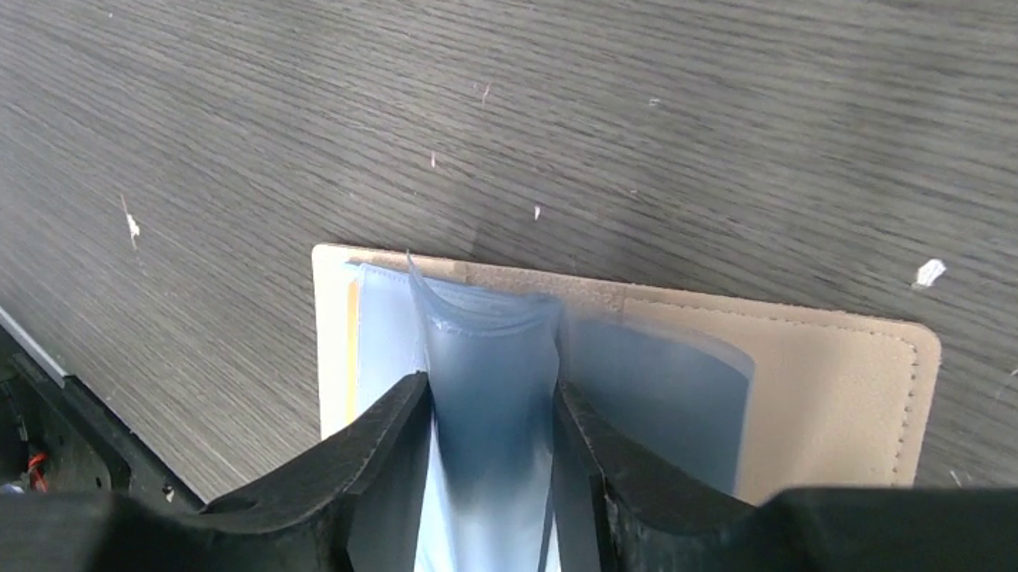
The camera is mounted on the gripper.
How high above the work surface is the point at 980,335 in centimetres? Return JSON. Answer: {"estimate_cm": 0.0}
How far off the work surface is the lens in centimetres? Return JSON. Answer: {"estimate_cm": 13.2}
